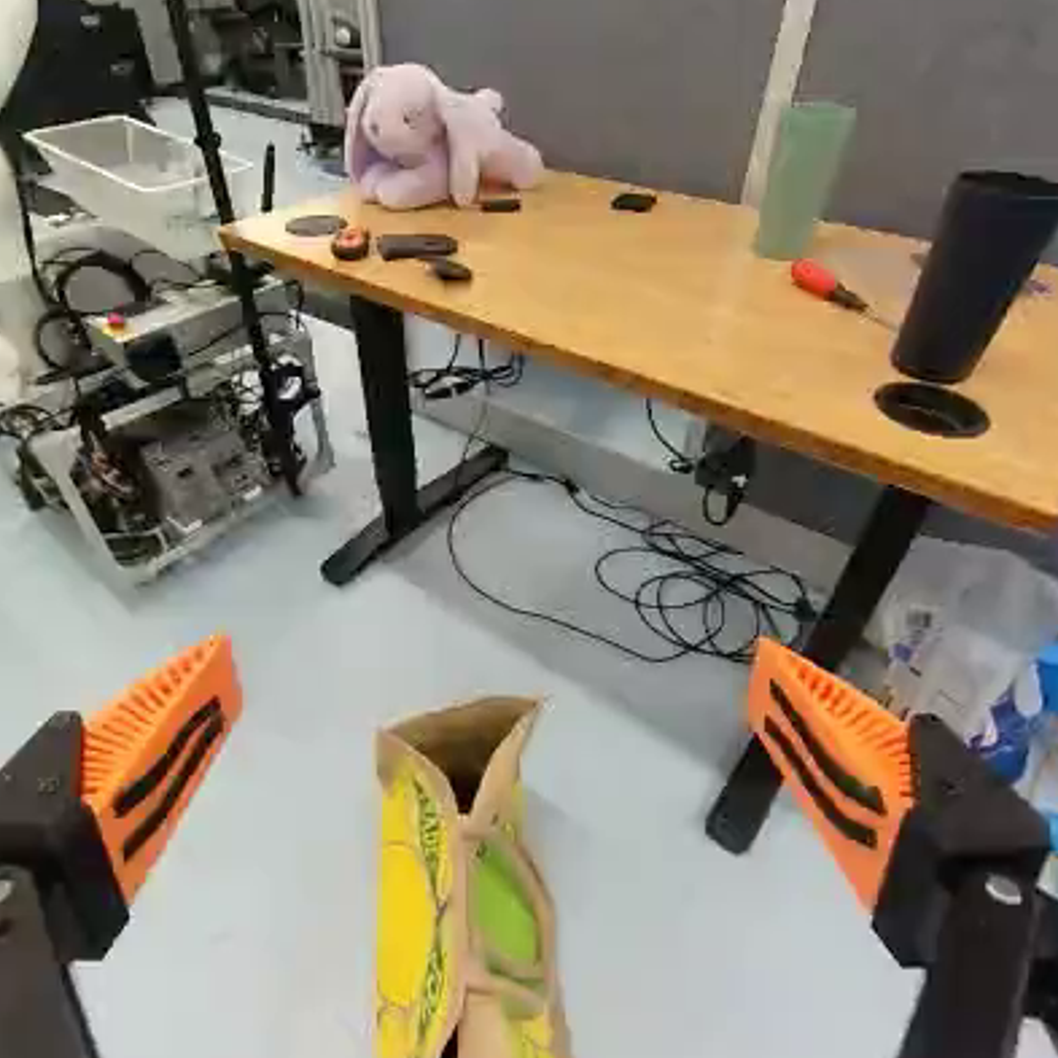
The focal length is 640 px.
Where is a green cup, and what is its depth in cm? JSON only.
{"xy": [803, 181], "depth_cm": 78.4}
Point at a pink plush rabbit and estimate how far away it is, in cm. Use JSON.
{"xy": [429, 141], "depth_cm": 94.9}
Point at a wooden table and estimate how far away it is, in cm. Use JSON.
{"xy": [687, 305], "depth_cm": 73.0}
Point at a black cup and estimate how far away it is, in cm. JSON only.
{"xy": [983, 273], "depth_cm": 53.4}
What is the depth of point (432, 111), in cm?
92.1
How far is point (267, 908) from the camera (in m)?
0.894
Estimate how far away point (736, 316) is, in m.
0.708
